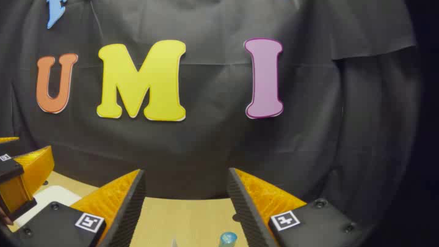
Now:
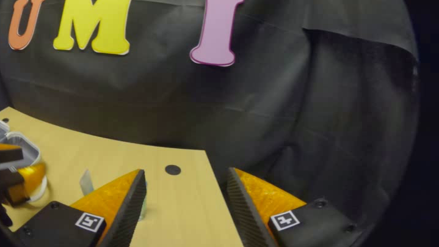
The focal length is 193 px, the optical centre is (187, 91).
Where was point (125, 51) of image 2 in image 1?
[182, 117]
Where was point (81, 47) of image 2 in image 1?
[132, 115]
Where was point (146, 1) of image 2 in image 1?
[194, 64]
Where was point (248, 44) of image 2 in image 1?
[290, 88]
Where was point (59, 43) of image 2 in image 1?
[104, 110]
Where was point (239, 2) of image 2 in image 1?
[279, 51]
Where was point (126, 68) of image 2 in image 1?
[182, 132]
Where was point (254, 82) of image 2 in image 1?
[302, 125]
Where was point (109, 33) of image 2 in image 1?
[162, 100]
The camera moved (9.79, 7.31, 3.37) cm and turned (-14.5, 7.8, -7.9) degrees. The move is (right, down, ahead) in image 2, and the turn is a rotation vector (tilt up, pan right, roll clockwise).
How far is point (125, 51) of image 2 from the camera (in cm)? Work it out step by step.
Match in image 1: (182, 117)
Lens distortion: too large to triangulate
Depth ~ 65.1 cm
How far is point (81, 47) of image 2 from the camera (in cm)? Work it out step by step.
Match in image 1: (132, 115)
Lens distortion: too large to triangulate
Depth ~ 63.6 cm
